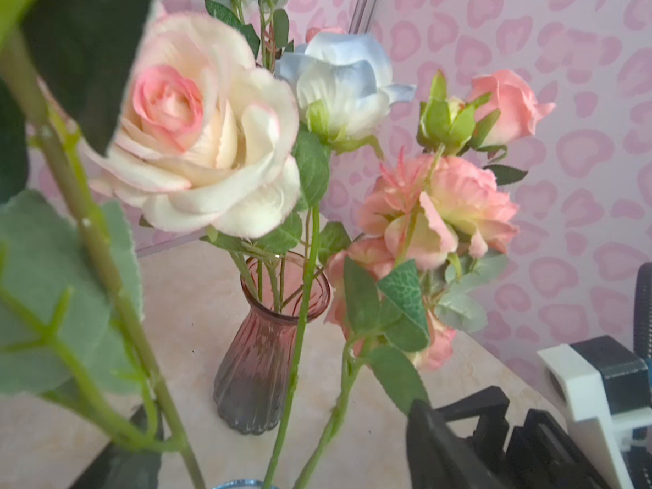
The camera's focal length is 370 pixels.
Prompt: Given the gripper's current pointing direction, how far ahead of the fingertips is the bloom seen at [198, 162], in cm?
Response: 5.6 centimeters.

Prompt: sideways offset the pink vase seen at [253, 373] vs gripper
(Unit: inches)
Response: It comes to 1.4 inches left.

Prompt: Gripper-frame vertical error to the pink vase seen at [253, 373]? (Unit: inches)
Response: Go 10.3 inches down.

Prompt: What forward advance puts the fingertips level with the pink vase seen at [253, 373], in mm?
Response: 235 millimeters more.

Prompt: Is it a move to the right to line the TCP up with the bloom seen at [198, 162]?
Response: no

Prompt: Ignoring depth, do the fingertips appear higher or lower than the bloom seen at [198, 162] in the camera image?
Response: The fingertips are lower in the camera image.

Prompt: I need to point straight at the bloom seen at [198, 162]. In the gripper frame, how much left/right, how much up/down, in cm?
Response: Move 2.9 centimeters left and 4.5 centimeters up.

